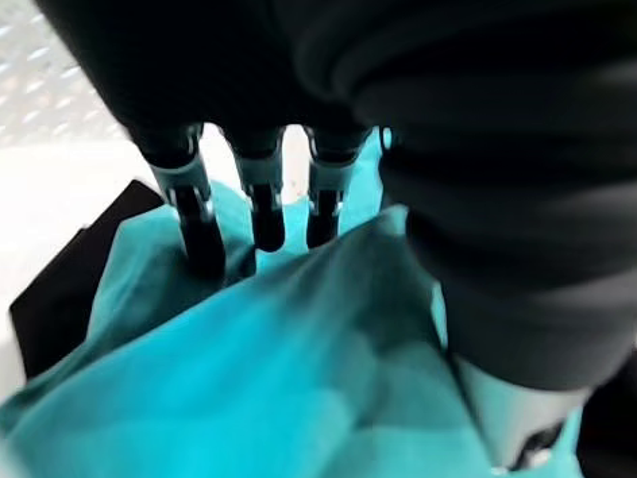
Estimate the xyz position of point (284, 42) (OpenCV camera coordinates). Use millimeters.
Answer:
(-6, -32, 71)

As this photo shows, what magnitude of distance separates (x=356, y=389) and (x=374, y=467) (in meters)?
0.018

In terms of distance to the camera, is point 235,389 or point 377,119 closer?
point 377,119

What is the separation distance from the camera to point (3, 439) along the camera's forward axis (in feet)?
0.305

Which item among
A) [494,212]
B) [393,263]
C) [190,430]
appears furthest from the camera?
[393,263]

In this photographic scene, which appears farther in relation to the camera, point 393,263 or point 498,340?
point 393,263

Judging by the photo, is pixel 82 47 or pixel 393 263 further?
pixel 393 263

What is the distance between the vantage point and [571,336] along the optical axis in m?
0.074

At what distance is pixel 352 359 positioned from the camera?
103 millimetres

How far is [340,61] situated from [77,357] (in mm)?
114

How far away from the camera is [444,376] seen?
103 millimetres

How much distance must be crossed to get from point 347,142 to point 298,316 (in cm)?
5.0

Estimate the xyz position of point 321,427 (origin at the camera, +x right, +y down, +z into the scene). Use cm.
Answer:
(0.1, 4.3, 9.0)

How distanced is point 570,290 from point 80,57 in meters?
0.096

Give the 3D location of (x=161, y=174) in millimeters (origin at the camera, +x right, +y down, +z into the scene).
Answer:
(-45, -18, 117)

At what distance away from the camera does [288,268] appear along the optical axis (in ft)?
0.384

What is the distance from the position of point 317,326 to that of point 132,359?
48mm

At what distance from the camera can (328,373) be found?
9.9 centimetres

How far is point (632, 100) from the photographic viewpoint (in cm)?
5.0

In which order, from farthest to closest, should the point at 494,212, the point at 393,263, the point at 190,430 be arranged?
1. the point at 393,263
2. the point at 190,430
3. the point at 494,212

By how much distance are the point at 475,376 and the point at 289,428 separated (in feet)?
0.146

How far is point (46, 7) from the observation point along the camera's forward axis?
70 mm

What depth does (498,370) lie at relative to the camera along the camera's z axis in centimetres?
8.8
